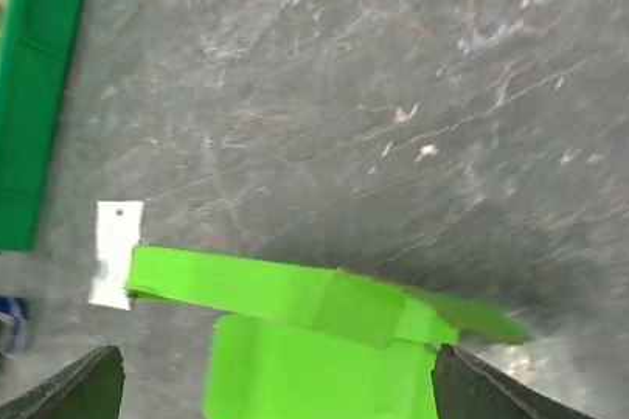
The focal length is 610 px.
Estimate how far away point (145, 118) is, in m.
0.442
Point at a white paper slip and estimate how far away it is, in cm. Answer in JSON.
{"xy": [120, 219], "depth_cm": 44.9}
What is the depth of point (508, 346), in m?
0.256
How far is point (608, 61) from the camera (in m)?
0.240
